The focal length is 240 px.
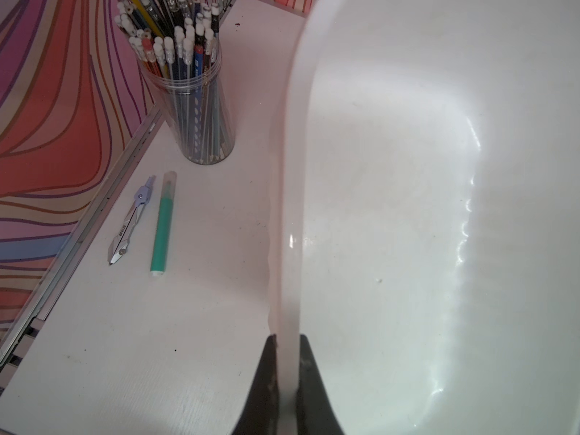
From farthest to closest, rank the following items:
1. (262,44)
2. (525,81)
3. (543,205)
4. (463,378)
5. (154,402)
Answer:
(262,44) > (154,402) > (463,378) > (543,205) > (525,81)

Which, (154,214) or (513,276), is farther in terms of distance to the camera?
(154,214)

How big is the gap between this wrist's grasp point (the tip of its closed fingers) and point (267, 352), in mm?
15

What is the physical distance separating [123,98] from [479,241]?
1.539 feet

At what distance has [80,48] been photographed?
0.283 meters

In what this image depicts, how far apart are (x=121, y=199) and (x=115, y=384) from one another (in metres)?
0.218

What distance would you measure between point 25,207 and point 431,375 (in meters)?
0.441

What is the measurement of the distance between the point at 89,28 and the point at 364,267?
1.317 feet

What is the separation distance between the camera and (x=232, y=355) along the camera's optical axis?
29.5cm

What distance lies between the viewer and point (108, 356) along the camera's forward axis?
0.916 ft

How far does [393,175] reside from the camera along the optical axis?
145 mm

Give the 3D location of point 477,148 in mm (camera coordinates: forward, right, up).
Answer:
(150, 112, 39)

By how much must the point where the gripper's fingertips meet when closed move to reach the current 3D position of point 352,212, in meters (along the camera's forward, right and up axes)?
(0.046, 0.039, 0.052)

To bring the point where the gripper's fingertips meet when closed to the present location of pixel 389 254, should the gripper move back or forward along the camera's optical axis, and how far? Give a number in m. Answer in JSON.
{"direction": "forward", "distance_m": 0.057}

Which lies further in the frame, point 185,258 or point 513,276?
point 185,258

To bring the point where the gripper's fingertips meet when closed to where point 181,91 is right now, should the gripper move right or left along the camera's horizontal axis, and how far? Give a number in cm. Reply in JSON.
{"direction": "left", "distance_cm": 10.7}

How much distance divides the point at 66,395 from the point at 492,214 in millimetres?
433

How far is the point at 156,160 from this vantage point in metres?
0.362

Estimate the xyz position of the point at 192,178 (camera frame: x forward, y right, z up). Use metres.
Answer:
(0.355, -0.145, 0.054)

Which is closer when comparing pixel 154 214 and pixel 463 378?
pixel 463 378

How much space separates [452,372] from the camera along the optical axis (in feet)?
0.553

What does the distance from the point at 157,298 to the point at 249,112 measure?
11.59 inches

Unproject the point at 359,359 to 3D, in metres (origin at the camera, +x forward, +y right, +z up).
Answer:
(0.157, 0.043, -0.084)

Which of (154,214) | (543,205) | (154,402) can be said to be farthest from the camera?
(154,214)

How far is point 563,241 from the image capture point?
142 mm

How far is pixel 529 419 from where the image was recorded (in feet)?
0.494

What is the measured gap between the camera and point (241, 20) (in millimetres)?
465
